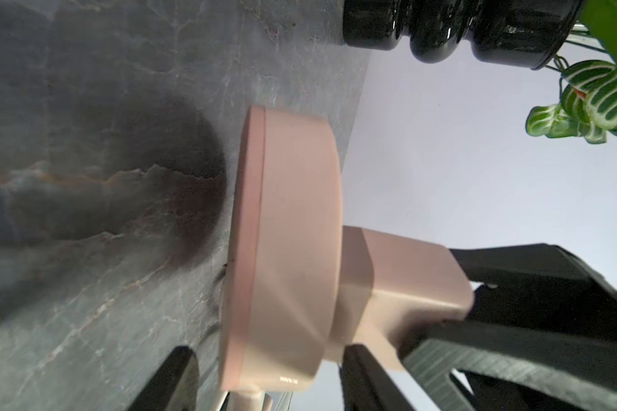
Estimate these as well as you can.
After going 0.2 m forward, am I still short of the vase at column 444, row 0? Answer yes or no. yes
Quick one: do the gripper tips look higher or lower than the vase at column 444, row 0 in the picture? The gripper tips are lower in the picture.
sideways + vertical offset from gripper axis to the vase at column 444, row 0 You'd move 6.1 in to the right and 4.1 in up.
